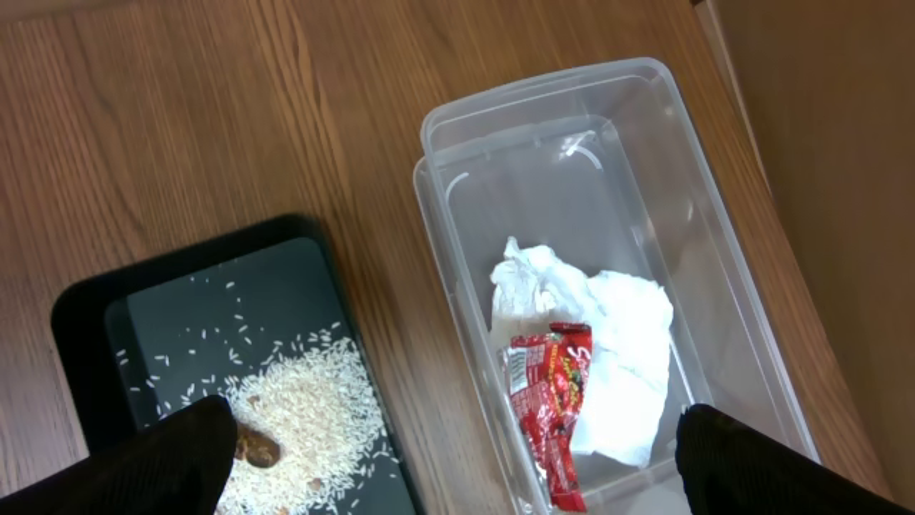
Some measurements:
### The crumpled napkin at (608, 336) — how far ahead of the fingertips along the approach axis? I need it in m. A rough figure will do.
0.24m.

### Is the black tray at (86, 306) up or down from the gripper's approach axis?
The gripper should go down.

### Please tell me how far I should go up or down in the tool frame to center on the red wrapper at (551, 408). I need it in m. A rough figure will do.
It's 0.17m down in the gripper's frame.

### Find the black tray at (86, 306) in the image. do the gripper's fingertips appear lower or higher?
The gripper's fingertips are lower in the image.

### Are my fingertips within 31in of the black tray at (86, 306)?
yes

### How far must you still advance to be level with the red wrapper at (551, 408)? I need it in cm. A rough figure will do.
About 18cm along the axis.

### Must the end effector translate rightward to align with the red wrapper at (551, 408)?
yes

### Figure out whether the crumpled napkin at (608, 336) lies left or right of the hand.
Right, as far as I can tell.

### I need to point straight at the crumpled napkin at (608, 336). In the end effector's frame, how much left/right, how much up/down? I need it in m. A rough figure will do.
You'd move 0.12m to the right and 0.15m down.

